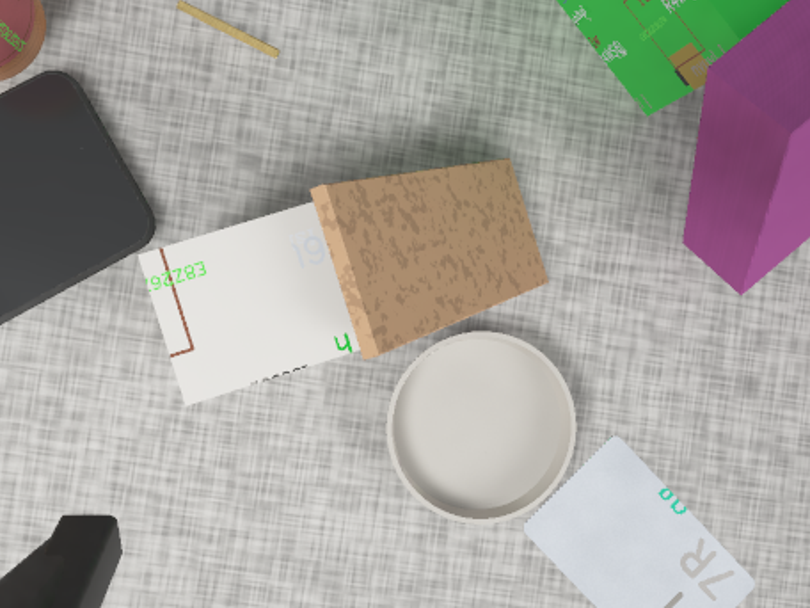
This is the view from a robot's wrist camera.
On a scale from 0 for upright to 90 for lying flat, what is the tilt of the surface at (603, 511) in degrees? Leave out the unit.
90
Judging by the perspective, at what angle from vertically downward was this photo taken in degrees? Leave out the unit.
6
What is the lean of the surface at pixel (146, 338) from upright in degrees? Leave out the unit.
90
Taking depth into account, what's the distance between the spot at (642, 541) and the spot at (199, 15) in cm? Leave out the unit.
27.2
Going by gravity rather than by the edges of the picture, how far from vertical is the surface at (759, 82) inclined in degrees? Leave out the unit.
62
